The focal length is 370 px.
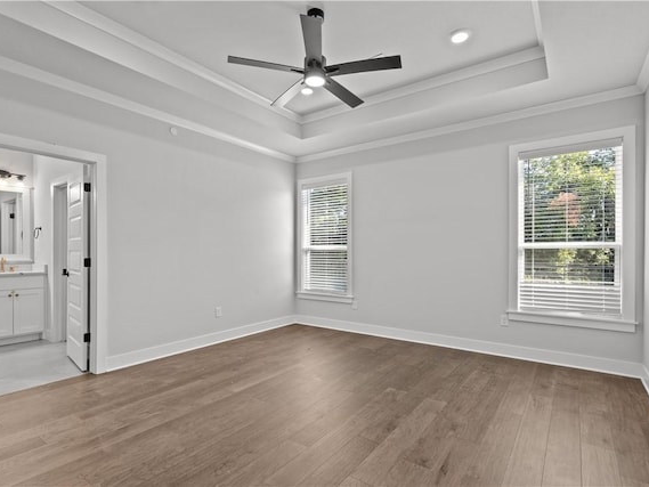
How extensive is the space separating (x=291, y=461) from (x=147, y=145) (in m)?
3.51

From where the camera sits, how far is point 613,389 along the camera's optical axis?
10.8 ft

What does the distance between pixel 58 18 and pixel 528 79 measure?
13.1 feet

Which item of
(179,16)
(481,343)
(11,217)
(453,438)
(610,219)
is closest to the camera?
(453,438)

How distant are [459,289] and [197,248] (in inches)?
130

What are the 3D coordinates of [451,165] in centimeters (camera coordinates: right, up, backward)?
(158, 97, -467)

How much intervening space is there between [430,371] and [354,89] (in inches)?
126

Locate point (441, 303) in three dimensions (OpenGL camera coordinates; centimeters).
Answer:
(148, -77, -472)

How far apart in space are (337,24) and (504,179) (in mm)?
2569

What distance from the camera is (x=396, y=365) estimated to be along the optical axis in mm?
3896

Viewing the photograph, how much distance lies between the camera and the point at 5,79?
300 cm

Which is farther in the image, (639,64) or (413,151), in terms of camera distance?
(413,151)

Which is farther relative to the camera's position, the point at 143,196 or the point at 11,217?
the point at 11,217

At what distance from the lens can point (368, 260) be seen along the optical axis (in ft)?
17.7

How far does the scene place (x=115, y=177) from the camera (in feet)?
12.3

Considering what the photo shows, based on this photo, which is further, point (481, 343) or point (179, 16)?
point (481, 343)

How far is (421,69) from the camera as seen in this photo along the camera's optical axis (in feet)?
12.6

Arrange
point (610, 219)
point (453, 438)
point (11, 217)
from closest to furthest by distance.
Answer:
point (453, 438)
point (610, 219)
point (11, 217)

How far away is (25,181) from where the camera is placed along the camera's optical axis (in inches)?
209

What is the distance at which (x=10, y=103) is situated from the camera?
3036 mm

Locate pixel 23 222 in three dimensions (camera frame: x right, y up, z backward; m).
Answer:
(-4.44, 0.30, -5.29)

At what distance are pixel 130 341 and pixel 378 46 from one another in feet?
12.7

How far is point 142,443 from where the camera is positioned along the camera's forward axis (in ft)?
7.51
